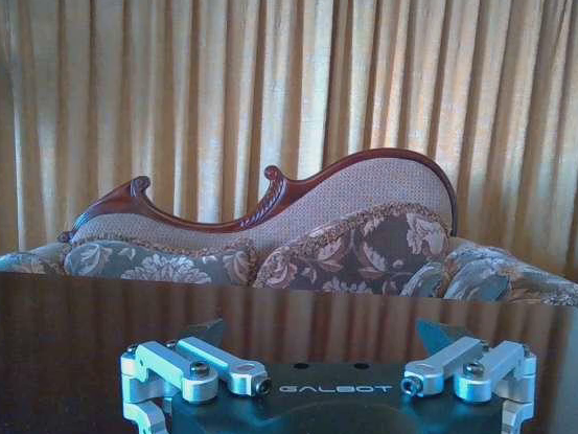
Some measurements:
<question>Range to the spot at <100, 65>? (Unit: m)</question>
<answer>2.24m</answer>
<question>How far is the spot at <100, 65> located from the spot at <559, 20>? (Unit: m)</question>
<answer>2.49m</answer>
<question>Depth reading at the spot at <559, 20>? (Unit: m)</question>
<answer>2.20m</answer>
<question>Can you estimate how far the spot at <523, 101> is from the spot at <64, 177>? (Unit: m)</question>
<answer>2.59m</answer>
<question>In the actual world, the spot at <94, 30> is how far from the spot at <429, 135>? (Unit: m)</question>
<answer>1.89m</answer>
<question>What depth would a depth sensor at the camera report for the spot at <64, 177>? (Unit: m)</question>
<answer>2.33m</answer>
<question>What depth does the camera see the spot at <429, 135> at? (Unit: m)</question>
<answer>2.29m</answer>
